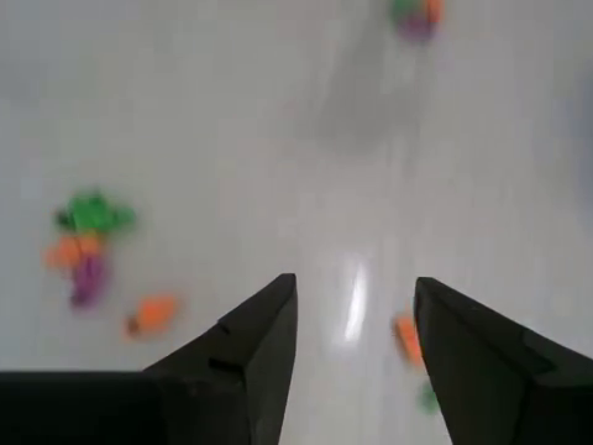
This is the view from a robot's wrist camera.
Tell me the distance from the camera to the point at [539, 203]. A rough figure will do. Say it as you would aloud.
thirty-six centimetres
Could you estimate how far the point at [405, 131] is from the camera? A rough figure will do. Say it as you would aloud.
thirty-six centimetres
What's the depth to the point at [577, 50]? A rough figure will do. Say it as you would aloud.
forty-one centimetres
